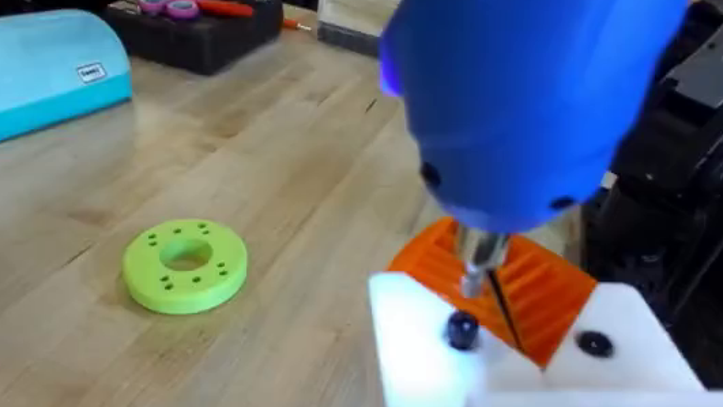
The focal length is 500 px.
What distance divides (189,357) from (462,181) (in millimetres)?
286

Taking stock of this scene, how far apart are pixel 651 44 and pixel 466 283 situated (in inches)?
2.22

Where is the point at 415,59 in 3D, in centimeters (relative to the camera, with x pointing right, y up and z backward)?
(0.9, 2.4, -8.3)

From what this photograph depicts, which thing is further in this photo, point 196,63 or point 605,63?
point 196,63

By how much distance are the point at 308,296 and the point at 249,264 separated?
0.189 ft

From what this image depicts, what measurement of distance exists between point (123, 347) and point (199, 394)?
0.06 metres

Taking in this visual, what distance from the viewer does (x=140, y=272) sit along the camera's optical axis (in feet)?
1.15

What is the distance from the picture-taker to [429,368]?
8.4cm

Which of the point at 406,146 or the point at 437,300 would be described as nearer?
the point at 437,300

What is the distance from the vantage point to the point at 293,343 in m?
0.34

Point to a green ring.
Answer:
(184, 262)

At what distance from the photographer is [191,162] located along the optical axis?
50.6cm

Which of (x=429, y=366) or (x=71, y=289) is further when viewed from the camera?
(x=71, y=289)

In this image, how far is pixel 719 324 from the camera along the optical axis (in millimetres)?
1542

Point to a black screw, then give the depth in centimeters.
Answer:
[460, 330], 8.8 centimeters

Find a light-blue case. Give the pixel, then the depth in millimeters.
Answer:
(19, 76), 479 millimeters

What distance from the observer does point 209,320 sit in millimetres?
348

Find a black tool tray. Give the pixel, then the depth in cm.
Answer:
(198, 21), 67.5 cm

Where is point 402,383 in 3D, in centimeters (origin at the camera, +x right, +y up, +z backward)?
(0.7, -3.0, -8.1)

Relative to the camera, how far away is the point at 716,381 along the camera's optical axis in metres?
1.36

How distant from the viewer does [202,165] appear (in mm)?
504
